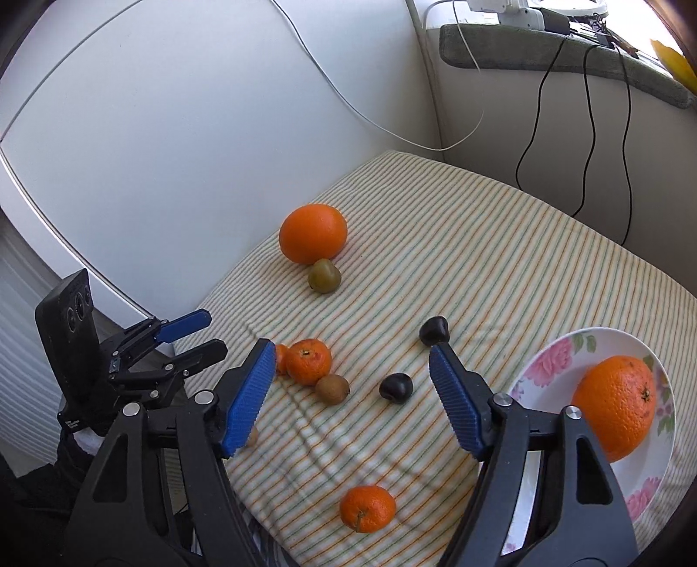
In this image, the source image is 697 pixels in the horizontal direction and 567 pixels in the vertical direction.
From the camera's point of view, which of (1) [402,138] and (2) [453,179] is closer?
(2) [453,179]

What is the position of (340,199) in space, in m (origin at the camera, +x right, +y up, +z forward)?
(-0.013, 0.105, 0.355)

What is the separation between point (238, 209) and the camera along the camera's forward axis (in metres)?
0.328

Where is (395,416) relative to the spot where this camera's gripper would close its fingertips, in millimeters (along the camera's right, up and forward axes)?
(32, -65, 44)

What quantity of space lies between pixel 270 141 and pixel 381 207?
17.0 cm

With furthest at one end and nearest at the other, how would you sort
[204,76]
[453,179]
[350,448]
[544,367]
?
[453,179] > [204,76] > [350,448] > [544,367]

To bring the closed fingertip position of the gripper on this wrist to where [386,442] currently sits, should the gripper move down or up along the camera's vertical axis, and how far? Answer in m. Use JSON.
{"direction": "down", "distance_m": 0.080}

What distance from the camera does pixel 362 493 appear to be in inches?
5.16

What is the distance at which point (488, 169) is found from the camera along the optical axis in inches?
16.61

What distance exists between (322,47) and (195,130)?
0.204m

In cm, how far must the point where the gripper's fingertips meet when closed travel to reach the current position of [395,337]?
9.4

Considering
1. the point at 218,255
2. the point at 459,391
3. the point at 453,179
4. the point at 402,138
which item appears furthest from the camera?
the point at 402,138

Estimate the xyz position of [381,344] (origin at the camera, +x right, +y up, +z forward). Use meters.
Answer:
(0.026, -0.055, 0.214)

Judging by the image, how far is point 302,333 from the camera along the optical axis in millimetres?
244

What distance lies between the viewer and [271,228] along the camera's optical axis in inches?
14.75

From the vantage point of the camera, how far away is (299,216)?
0.269m

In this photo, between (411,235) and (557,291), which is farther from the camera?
(411,235)

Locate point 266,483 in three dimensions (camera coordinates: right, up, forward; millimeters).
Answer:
(-67, -168, 161)

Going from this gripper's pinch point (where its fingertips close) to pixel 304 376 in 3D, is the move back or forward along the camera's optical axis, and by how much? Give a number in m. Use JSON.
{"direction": "forward", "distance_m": 0.065}

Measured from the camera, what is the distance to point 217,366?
0.808 feet

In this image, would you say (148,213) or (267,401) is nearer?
(267,401)

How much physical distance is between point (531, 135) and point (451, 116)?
0.168 meters

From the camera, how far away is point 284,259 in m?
0.316

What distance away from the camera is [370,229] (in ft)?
0.991

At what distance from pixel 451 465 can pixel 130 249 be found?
1.296 ft

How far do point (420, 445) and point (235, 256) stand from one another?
32.9 cm

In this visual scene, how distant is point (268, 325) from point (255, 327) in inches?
0.67
